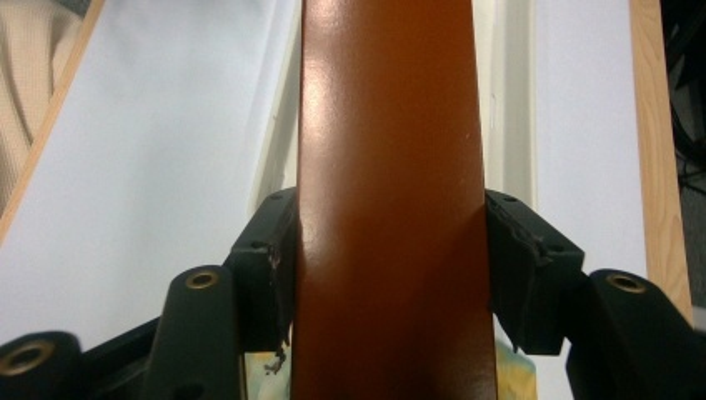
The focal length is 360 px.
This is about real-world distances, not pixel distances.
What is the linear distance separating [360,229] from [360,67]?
0.125ft

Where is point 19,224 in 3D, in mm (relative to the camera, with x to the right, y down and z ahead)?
(-208, 15, 225)

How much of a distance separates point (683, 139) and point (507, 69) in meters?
1.389

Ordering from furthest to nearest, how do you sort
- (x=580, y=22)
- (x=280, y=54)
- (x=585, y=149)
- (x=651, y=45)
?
1. (x=651, y=45)
2. (x=580, y=22)
3. (x=585, y=149)
4. (x=280, y=54)

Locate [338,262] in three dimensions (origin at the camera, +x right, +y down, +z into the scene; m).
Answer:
(-0.003, 0.013, 0.077)

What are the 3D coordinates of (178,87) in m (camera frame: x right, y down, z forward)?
(-0.129, -0.083, 0.268)

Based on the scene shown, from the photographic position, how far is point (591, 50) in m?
0.386

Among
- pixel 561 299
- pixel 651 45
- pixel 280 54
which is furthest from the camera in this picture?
pixel 651 45

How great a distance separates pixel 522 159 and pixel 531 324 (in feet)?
0.826

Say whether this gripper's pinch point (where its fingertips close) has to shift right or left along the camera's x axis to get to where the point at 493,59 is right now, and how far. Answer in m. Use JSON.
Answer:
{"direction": "right", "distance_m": 0.126}

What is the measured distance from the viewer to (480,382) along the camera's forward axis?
0.074m

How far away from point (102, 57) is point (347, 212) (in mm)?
276

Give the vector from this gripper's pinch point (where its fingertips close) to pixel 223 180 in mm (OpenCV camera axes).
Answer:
(-101, -20, 148)

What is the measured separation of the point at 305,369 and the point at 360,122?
0.054m

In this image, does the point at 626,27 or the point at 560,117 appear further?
the point at 626,27

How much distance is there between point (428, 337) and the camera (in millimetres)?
76

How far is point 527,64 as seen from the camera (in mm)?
309

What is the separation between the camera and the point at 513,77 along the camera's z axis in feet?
1.064

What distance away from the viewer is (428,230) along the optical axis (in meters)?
0.080

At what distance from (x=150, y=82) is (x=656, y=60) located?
0.547 metres

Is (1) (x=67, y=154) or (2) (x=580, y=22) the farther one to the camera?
(2) (x=580, y=22)

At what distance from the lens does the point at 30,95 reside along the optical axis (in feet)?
0.911

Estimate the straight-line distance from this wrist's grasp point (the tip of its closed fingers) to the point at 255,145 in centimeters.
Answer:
18.5

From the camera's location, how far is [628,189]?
35.3 centimetres

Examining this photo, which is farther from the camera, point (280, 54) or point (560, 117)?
point (560, 117)

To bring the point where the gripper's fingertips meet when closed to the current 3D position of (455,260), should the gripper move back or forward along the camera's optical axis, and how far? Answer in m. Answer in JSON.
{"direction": "back", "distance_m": 0.033}

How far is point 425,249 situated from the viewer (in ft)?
0.260
